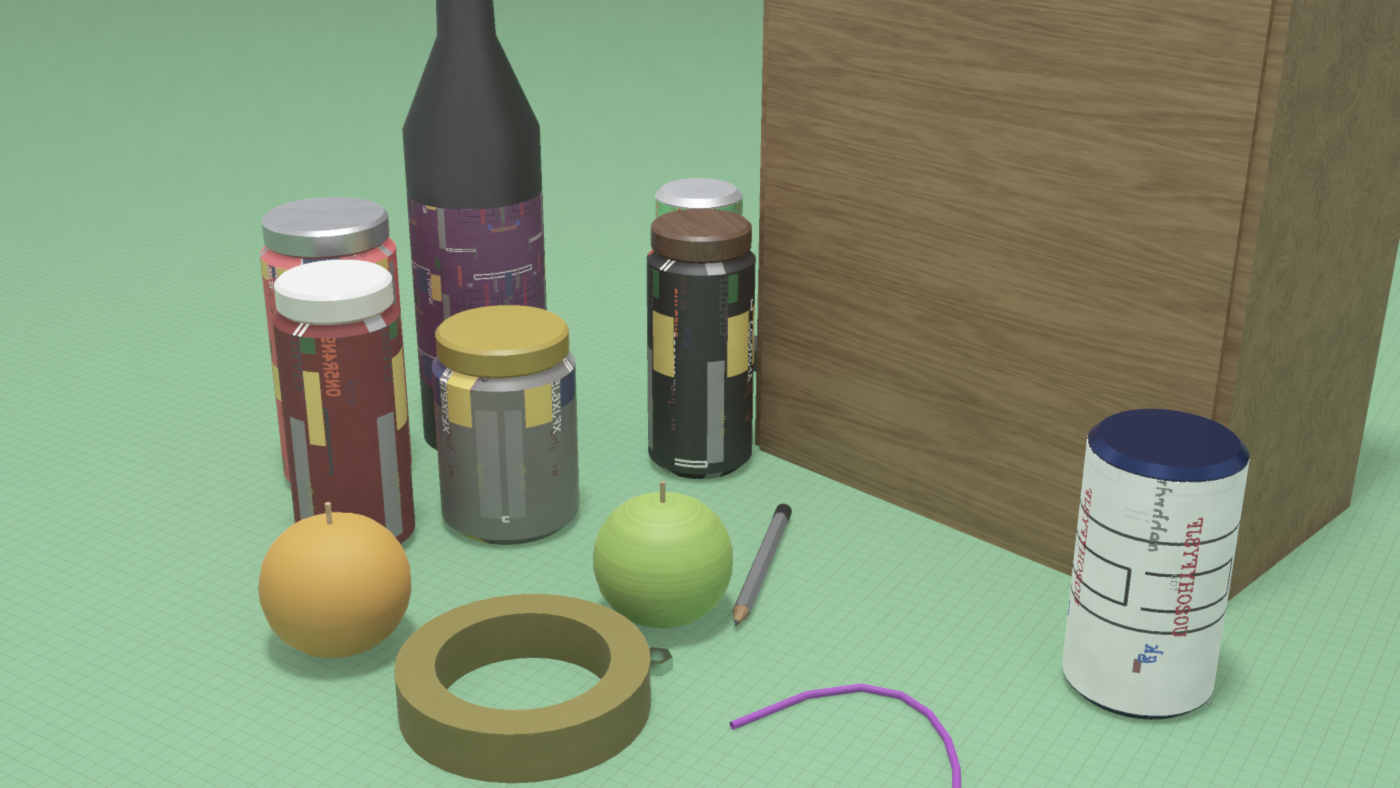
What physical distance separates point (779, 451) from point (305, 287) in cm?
29.8

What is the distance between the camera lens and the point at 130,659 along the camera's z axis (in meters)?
0.74

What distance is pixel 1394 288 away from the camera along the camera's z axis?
3.963 feet

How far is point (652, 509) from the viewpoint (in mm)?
745

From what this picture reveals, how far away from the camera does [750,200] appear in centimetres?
141.1

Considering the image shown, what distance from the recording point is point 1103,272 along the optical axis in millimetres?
747

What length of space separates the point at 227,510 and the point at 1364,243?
604 mm

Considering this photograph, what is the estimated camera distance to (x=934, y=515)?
86.3 cm

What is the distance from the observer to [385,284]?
78.0cm

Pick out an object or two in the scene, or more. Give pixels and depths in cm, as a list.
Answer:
- jar [700,342]: 87.0 cm

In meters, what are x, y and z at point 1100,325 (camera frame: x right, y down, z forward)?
(0.188, -0.032, 0.756)

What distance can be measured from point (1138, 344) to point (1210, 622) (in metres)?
0.14

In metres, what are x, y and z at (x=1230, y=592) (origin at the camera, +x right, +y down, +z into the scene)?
(0.260, 0.097, 0.788)

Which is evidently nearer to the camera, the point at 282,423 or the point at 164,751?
the point at 164,751

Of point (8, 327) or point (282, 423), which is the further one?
point (8, 327)

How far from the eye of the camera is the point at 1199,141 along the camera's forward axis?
2.278ft

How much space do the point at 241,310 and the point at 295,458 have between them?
0.39 meters
